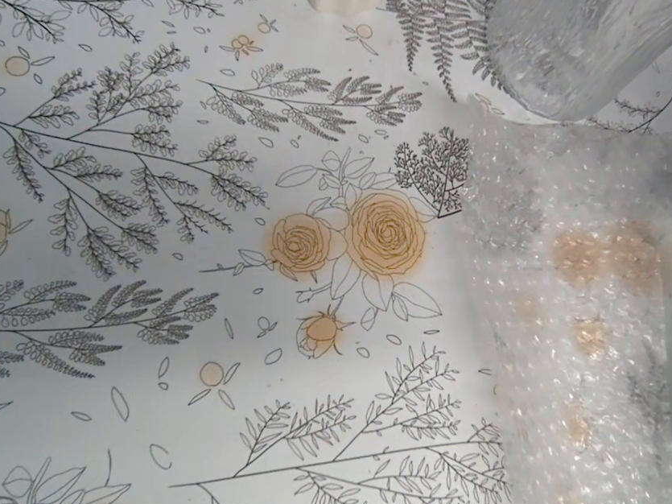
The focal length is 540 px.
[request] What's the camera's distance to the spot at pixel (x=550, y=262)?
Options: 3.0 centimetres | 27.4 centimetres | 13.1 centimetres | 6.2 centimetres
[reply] 27.4 centimetres
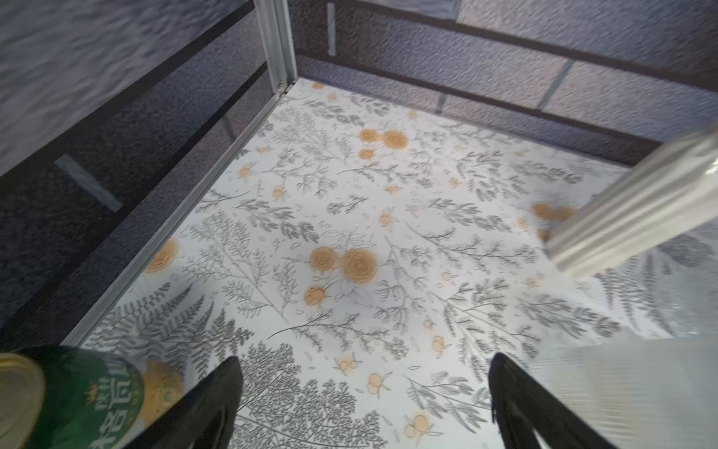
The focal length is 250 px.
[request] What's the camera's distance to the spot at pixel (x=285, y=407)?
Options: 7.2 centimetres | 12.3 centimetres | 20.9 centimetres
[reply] 20.9 centimetres
